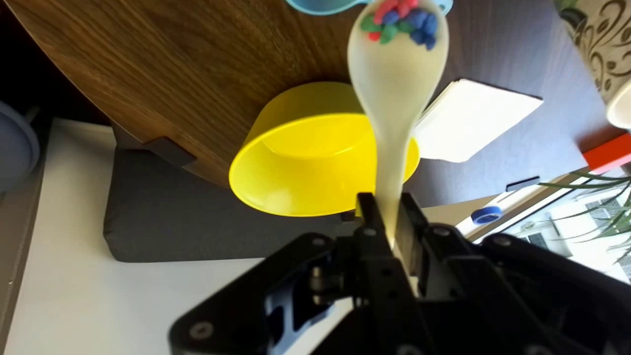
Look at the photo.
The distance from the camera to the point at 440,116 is three hundred ninety-six millimetres.
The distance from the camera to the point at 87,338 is one thousand three hundred ninety millimetres.
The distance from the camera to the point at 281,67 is three hundred six millimetres.
